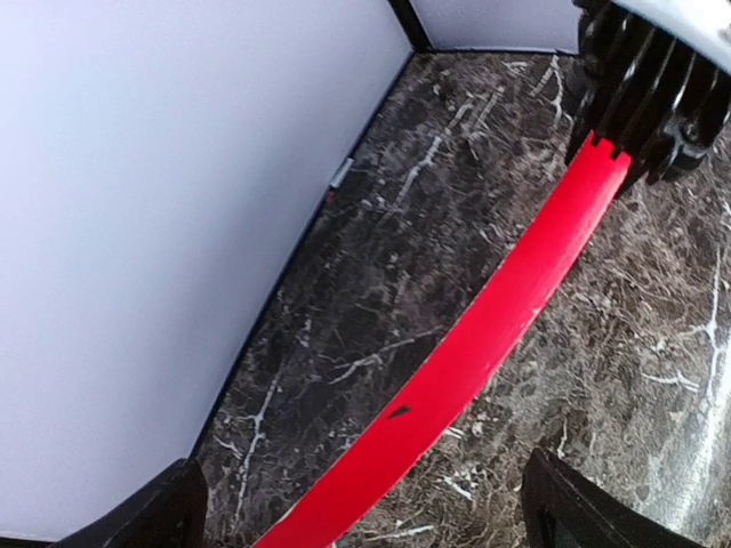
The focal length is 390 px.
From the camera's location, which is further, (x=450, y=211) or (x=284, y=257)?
(x=284, y=257)

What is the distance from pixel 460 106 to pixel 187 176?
447 millimetres

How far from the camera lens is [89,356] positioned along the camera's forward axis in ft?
1.426

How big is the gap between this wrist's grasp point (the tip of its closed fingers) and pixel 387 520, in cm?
38.3

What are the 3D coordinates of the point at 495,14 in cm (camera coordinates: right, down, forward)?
(27.1, -50.8, 61.2)

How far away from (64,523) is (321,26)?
93.6cm

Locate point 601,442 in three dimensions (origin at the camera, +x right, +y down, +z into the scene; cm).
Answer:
(25.3, 17.2, 32.4)

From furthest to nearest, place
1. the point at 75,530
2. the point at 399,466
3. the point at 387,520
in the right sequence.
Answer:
1. the point at 75,530
2. the point at 387,520
3. the point at 399,466

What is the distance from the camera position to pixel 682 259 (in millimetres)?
344

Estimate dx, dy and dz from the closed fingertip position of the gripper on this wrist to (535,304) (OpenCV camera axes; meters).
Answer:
(0.063, -0.044, 0.040)

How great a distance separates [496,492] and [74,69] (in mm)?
668

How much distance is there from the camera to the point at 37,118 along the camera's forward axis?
1.026 feet

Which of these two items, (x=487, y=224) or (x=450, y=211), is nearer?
(x=487, y=224)

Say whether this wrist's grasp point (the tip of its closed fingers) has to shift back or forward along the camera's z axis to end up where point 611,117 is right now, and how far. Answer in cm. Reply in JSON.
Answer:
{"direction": "back", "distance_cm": 3.0}

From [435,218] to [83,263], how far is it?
1.550 feet

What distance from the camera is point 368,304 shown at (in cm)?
53.5

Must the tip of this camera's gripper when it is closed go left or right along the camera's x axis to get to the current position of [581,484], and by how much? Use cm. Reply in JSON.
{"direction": "right", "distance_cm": 4.8}

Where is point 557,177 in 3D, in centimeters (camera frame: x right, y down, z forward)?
(27.1, -13.1, 46.8)

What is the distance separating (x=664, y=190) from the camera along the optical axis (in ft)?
1.255

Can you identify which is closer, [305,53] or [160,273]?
[160,273]

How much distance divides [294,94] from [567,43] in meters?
0.524

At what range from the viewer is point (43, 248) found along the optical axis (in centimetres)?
36.1

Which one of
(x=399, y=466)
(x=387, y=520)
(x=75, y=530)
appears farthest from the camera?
(x=75, y=530)

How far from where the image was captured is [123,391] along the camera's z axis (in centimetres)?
48.3

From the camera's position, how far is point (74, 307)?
16.01 inches

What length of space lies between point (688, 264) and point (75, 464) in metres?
0.858

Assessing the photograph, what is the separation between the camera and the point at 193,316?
0.551 m
